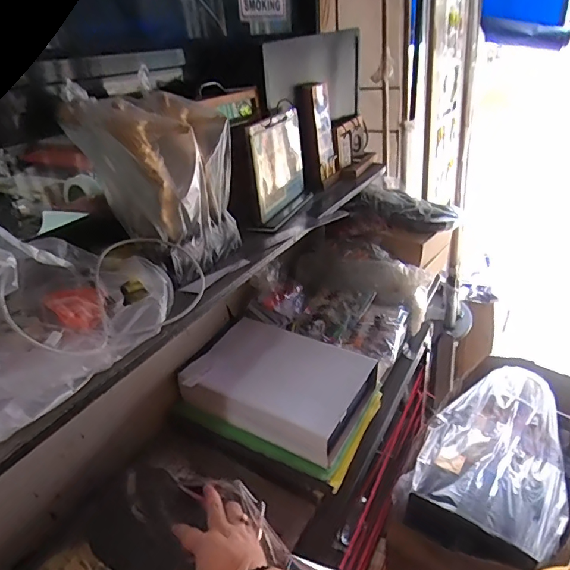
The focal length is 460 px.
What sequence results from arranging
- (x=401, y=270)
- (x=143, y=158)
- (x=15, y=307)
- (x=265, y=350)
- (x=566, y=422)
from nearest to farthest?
1. (x=15, y=307)
2. (x=143, y=158)
3. (x=265, y=350)
4. (x=401, y=270)
5. (x=566, y=422)

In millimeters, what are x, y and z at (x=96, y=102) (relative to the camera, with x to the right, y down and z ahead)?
(-256, -248, 624)

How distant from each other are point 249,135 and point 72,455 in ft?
1.89

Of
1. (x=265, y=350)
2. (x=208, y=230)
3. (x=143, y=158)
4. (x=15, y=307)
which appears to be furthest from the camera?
(x=265, y=350)

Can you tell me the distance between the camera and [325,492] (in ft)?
2.22

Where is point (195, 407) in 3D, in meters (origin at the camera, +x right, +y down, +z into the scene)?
(-0.155, 0.213, 0.794)

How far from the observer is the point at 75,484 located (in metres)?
0.68

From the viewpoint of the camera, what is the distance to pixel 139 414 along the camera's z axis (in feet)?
2.45

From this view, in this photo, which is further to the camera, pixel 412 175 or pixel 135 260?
pixel 412 175

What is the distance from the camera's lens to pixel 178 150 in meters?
0.67

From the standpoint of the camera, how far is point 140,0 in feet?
2.85

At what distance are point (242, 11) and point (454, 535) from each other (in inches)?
46.50

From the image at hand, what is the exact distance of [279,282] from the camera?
97.4cm

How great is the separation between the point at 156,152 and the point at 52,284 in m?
0.23

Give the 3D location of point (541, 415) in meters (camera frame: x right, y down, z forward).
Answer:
(0.573, 0.291, 1.023)

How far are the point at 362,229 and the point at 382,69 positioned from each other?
17.85 inches

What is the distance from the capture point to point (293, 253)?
1.10 meters

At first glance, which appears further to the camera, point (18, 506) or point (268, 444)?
point (268, 444)

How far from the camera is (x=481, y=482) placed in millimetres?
853

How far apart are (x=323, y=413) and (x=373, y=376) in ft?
0.45

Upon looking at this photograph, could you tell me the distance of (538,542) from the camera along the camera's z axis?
29.92 inches

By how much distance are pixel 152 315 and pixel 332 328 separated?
0.42 m

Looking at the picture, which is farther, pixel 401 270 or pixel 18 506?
pixel 401 270
